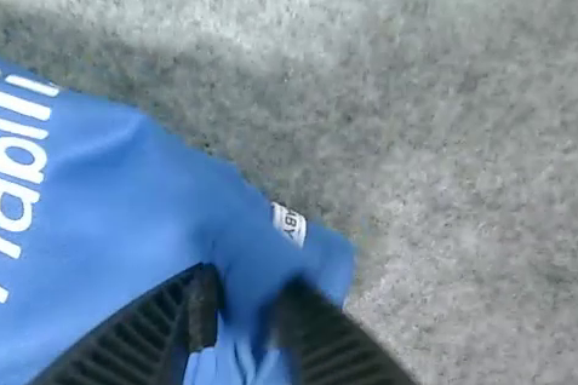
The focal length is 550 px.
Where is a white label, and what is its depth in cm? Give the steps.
Position in the image: (287, 219)
Edges: (273, 209), (306, 235)
Size in the image = sqrt((306 - 273)**2 + (235 - 209)**2) = 42 px
Physical size ~ 1.1 cm
Distance from the camera = focal length * physical size / size in the image = 550 * 1.1 / 42 = 14.4 cm
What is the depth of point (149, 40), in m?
0.158
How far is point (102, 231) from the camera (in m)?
0.147
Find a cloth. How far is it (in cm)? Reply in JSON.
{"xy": [27, 204], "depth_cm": 14.5}
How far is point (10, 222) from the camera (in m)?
0.147
